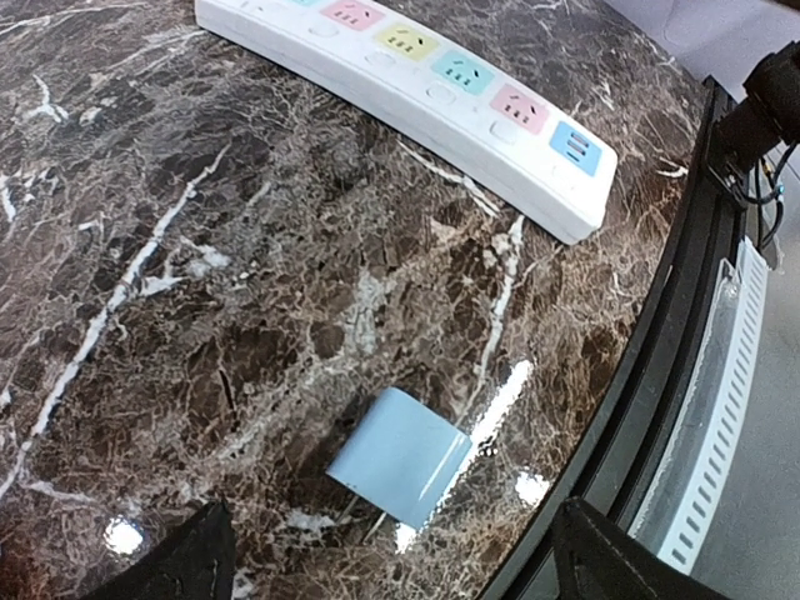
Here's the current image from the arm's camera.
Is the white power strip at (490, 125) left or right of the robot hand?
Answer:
right
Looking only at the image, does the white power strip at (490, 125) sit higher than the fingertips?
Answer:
yes
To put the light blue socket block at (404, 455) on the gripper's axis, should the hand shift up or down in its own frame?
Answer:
down
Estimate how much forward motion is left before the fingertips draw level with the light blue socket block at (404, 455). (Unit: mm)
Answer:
52
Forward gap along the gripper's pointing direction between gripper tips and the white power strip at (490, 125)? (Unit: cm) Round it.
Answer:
18
